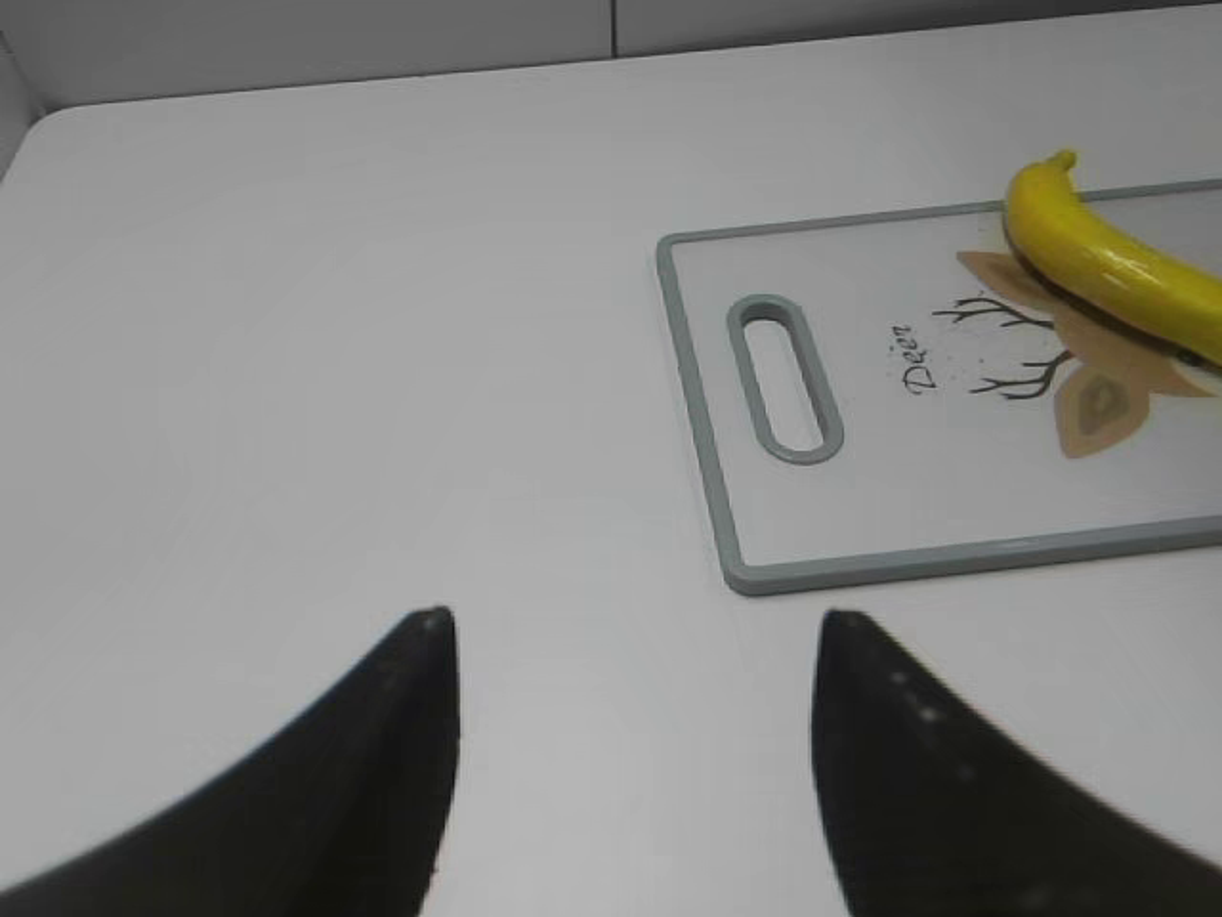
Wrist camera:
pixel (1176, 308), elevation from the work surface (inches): 1.4
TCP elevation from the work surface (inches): 8.9
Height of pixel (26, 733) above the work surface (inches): 0.0
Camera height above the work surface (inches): 13.4
